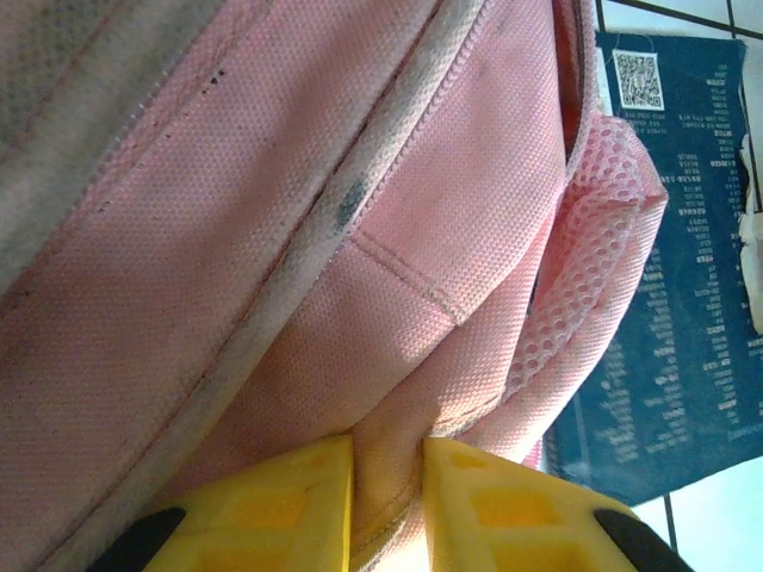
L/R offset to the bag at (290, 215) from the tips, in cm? Approximately 1.5 centimetres left.
